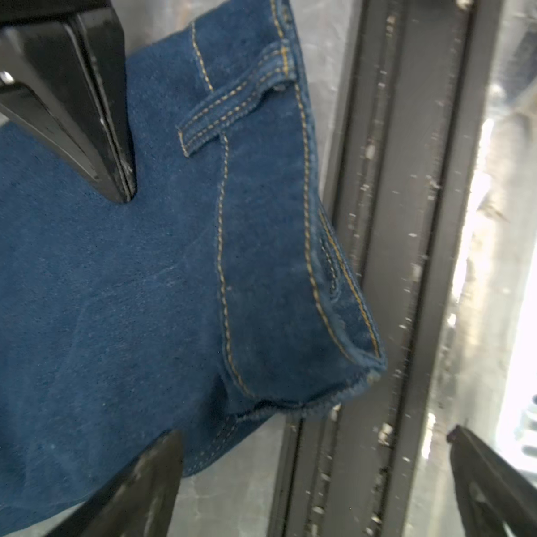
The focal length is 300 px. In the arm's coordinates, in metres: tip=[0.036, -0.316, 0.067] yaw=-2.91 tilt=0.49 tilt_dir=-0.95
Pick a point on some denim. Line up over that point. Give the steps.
Denim: at (88, 323)
Where the gripper would land: (337, 373)
Gap right in the picture ≈ -0.137 m
Gap up in the picture ≈ 0.021 m
Picture right, in the arm's axes = (cos(yaw), sin(yaw)) = (cos(-2.91), sin(-2.91)) = (-0.973, -0.230)
Picture up, in the arm's axes = (-sin(yaw), cos(yaw)) = (0.230, -0.973)
Move = gap right * picture right + gap up * picture up = -0.137 * (-0.973, -0.230) + 0.021 * (0.230, -0.973) = (0.138, 0.011) m
New position = tip + move = (0.036, -0.316) + (0.138, 0.011) = (0.174, -0.305) m
Distance to move = sqrt(0.138^2 + 0.011^2) = 0.138 m
Lined up to begin with (within 0.02 m)? 0.138 >= 0.02, so no
